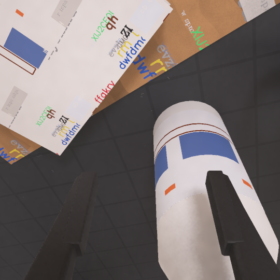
In this image, the depth of the bottle near (185, 195) is roughly 0.14 m.
From the lens, point (125, 166) is about 0.26 m away.
Measured from the camera, point (92, 42) is 0.17 m away.
Depth comparison of point (142, 192) and point (278, 12): the farther is point (142, 192).
